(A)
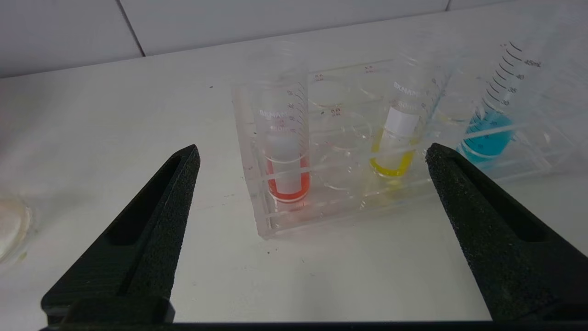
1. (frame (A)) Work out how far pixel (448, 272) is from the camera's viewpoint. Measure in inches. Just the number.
7.9
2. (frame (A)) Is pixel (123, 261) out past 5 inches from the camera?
no
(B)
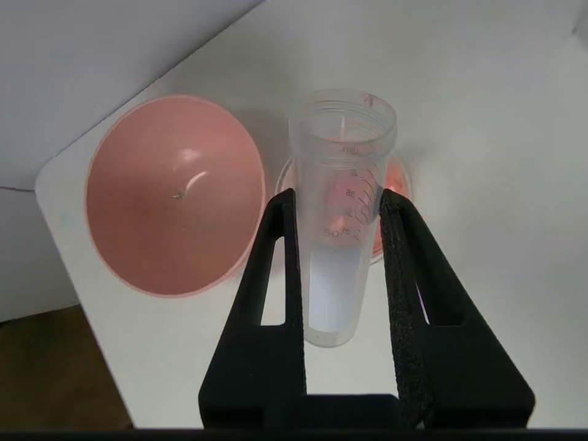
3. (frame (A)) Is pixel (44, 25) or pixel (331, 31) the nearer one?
pixel (44, 25)
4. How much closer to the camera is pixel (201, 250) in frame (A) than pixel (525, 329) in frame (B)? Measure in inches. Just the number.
3.0
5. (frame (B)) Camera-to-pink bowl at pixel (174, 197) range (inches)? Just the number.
14.3
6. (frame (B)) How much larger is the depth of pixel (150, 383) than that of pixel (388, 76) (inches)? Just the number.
2.0
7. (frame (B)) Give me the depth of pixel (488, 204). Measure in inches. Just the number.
12.0
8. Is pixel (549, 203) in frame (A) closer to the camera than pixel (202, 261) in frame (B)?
yes
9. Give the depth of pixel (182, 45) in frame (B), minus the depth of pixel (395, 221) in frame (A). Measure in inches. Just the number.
5.3
